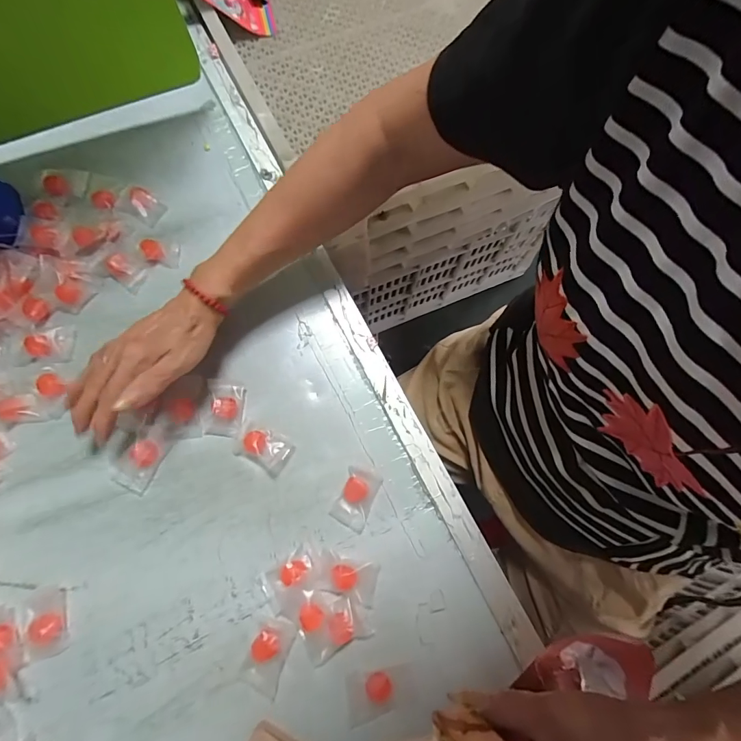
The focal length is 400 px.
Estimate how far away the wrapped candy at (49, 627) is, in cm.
31.4
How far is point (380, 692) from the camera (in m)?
0.307
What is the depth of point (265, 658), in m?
0.311
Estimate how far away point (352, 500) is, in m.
0.350
